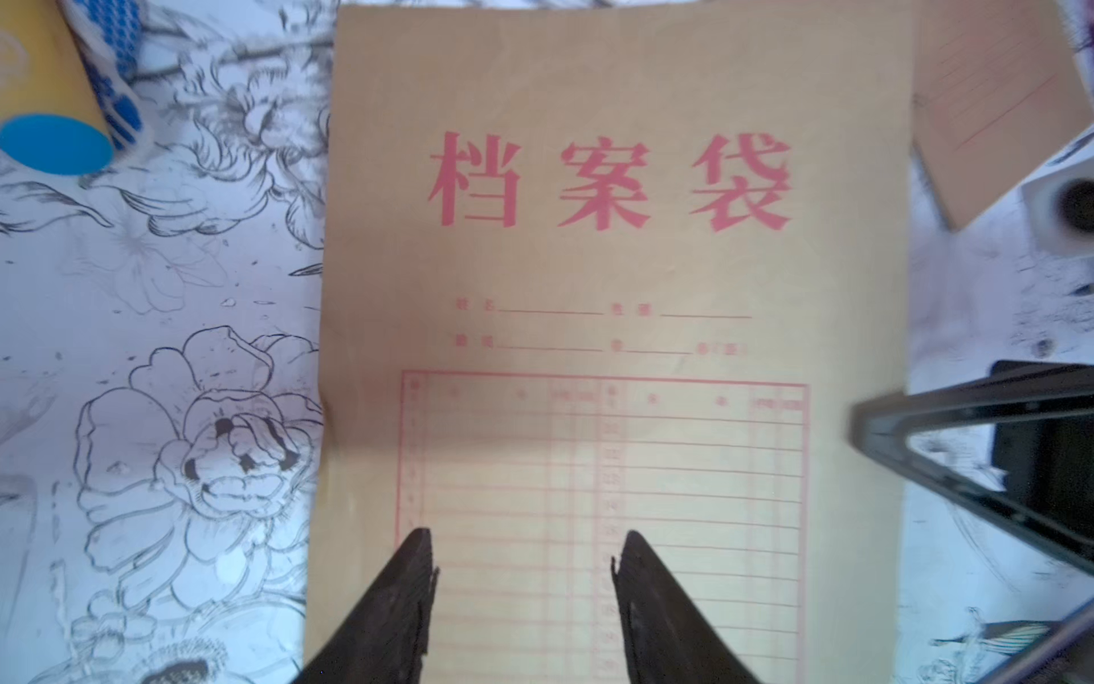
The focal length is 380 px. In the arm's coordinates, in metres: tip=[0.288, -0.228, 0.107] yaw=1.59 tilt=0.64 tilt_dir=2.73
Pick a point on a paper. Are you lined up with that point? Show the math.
Paper: at (617, 262)
Where the gripper would land if it went straight down: (478, 478)
Offset right in the image ~ 0.050 m
Offset up in the image ~ 0.084 m
Image right, in the arm's axes = (cos(yaw), sin(yaw)) = (cos(1.59), sin(1.59)) = (-0.019, 1.000)
Image up, in the arm's axes = (-sin(yaw), cos(yaw)) = (-1.000, -0.019)
Move = offset right * image right + offset up * image up = 0.050 * (-0.019, 1.000) + 0.084 * (-1.000, -0.019) = (-0.085, 0.048) m
Goal = tip + move = (0.288, -0.228) + (-0.085, 0.048) = (0.203, -0.180) m
Length of the move = sqrt((-0.085)**2 + 0.048**2) = 0.098 m
Lined up (within 0.02 m)? 0.098 >= 0.02, so no
